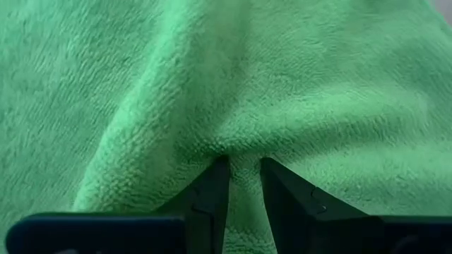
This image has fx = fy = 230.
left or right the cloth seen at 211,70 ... Left.
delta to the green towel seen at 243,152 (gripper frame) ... Left: 0.003 m, up: 0.012 m, back: 0.007 m.
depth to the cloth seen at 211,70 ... 0.095 m.
